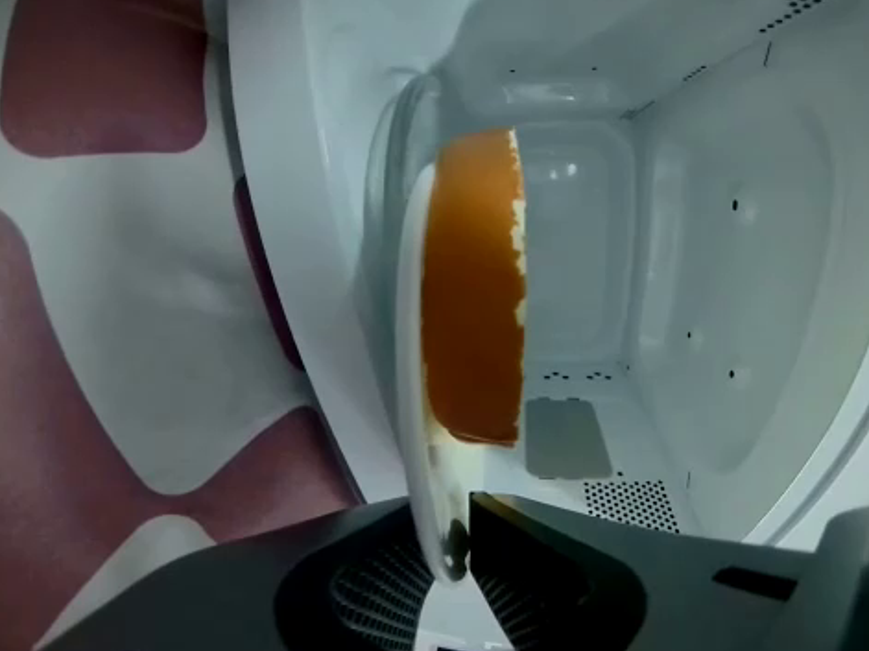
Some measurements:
the food at 473,266 width (real) (mm): 24
depth reading for the food at 473,266 (mm): 62
